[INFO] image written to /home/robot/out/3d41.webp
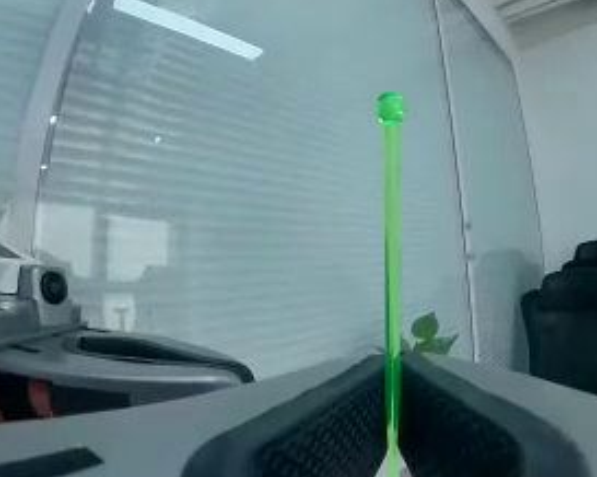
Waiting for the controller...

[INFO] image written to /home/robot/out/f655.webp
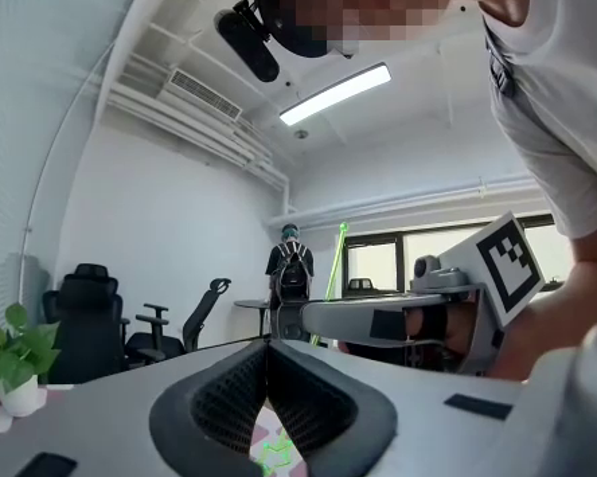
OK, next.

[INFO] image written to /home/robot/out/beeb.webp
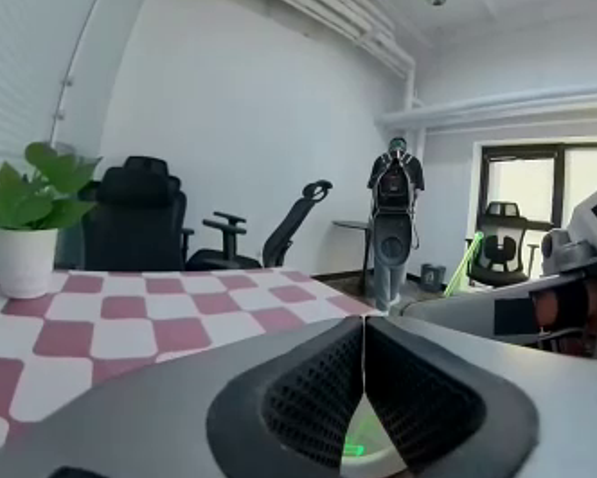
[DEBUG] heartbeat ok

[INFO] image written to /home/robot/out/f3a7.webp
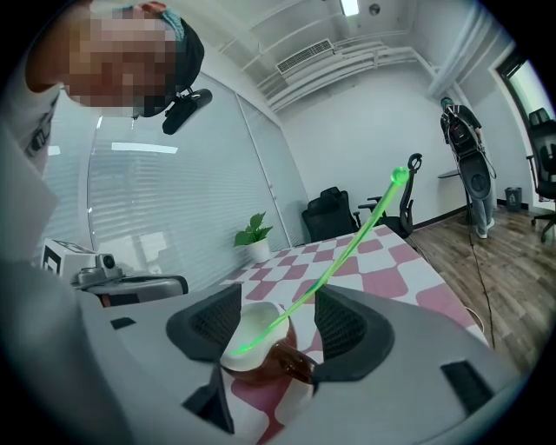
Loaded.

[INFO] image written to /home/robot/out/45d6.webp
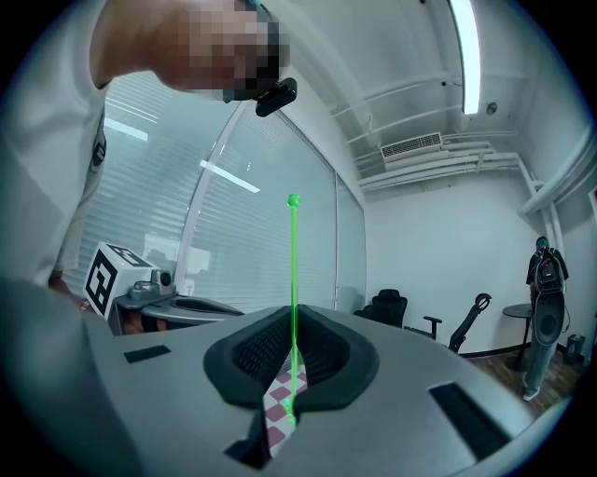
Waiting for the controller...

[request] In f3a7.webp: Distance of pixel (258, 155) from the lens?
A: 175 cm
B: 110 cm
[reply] B
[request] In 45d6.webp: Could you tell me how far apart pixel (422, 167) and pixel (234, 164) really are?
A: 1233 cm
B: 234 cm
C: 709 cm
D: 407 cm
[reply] B
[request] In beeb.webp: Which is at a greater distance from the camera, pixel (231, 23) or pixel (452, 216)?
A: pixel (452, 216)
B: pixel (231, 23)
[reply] A
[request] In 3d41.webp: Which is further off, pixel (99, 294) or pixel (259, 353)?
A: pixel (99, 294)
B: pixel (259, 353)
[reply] B
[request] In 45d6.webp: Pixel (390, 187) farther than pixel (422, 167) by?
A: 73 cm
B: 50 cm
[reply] A
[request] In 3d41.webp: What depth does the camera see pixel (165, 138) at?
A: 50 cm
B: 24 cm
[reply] A
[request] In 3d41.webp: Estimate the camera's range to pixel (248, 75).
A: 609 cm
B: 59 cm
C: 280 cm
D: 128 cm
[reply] B
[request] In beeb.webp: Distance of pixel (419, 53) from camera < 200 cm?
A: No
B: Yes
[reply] A
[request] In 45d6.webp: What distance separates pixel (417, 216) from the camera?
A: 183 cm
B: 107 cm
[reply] A
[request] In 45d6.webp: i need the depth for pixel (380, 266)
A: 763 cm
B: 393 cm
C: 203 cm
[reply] C
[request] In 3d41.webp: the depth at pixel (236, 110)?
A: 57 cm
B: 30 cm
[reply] A
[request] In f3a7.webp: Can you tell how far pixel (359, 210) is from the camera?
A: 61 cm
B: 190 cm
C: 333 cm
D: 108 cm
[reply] B
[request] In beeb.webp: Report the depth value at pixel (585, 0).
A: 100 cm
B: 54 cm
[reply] A
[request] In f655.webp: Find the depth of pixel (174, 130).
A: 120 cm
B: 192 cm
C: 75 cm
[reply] B
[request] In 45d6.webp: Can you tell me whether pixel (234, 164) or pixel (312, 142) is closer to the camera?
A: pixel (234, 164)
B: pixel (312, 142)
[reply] A
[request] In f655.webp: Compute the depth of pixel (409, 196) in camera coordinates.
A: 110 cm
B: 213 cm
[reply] B
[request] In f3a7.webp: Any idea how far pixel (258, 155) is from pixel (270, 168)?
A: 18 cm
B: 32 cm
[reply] A
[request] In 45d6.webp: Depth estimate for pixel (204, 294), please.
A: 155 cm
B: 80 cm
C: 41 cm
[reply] C
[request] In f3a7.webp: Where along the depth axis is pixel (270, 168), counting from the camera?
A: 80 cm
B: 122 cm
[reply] B
